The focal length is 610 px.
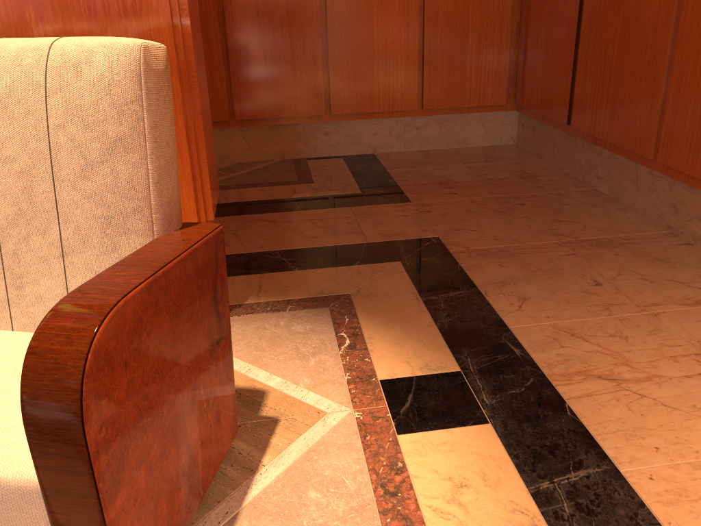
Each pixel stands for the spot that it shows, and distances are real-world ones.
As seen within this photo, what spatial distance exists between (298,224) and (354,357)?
3.93ft

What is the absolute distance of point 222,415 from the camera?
1374mm

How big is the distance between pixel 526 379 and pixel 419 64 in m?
2.77

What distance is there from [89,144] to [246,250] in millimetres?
1496

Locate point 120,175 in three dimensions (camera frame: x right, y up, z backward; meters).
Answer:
(-0.46, 0.12, -1.20)

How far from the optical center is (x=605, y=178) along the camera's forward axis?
127 inches

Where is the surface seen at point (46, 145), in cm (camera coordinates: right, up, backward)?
(-60, 18, -120)

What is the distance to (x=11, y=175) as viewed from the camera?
1.23 metres

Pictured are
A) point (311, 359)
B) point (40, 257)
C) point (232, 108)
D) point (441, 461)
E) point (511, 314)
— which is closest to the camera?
point (40, 257)

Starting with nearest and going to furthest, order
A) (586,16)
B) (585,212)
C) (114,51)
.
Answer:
(114,51) < (585,212) < (586,16)

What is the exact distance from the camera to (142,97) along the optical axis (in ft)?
3.87

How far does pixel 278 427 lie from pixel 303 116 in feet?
9.16

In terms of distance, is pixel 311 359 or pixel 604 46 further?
pixel 604 46

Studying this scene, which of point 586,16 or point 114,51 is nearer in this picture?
point 114,51

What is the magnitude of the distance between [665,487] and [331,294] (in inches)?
48.8

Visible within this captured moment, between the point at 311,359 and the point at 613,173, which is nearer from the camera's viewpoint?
the point at 311,359

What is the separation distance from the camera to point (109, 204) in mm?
1216

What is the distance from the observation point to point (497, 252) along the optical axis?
2.56 metres

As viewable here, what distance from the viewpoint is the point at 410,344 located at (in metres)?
1.91

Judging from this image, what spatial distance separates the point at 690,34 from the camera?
244 centimetres

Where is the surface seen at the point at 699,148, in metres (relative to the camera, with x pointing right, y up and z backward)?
(1.40, 0.36, -2.44)

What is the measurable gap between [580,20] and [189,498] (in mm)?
3138

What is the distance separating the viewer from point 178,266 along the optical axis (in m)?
1.13
